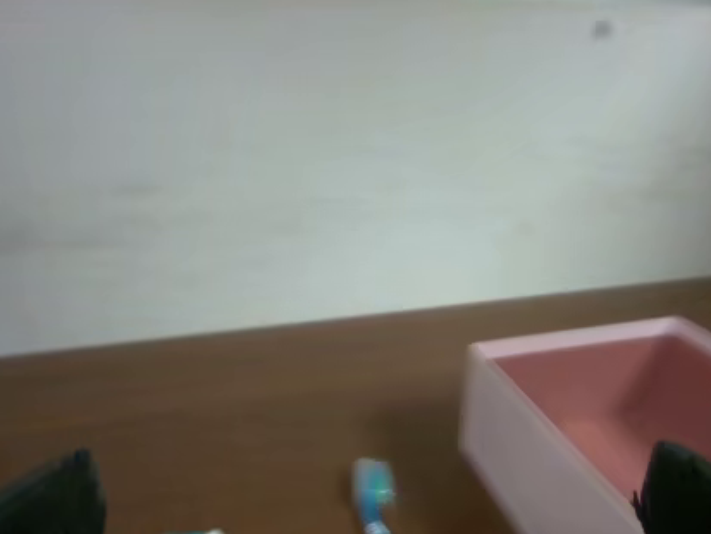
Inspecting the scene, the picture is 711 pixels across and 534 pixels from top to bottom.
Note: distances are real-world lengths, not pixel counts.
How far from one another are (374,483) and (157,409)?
219mm

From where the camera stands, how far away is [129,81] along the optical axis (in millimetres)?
538

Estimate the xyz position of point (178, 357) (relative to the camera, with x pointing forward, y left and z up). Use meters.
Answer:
(0.589, 0.185, -0.095)

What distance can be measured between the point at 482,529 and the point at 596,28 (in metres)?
0.569

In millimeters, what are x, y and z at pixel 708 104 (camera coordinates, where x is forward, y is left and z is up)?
(721, -468, 215)

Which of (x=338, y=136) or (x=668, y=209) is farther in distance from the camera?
(x=668, y=209)

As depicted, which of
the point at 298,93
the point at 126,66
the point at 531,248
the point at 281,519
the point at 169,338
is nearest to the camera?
the point at 281,519

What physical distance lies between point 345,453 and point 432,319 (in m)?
0.269

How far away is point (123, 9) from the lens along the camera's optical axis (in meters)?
0.517

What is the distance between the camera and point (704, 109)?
0.722 metres

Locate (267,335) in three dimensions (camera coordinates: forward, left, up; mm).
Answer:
(641, 99, -78)

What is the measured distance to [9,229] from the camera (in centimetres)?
55.4

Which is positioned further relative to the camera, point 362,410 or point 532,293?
point 532,293

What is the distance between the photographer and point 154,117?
0.553 metres

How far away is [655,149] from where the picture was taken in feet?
2.367

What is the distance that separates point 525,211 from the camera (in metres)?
0.699

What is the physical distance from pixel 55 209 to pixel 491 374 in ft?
1.458

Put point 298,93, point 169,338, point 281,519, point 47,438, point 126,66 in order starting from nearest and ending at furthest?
point 281,519, point 47,438, point 126,66, point 298,93, point 169,338

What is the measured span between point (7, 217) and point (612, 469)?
0.586 m

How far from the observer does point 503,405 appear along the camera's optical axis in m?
0.375

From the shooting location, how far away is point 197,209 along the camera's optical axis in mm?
593

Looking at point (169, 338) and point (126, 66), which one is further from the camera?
point (169, 338)

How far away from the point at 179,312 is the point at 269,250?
0.120m
